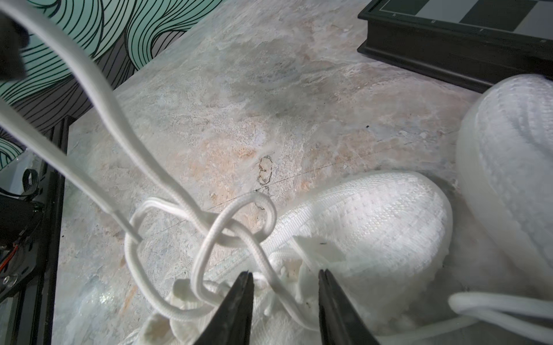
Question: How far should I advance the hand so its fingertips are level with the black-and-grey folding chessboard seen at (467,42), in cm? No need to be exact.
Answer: 12cm

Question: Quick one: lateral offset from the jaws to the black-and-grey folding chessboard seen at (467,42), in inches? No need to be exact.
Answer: 6in to the right

